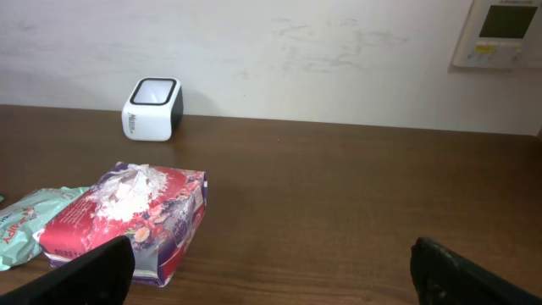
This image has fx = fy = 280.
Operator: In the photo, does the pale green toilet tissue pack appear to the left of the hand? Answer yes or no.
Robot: yes
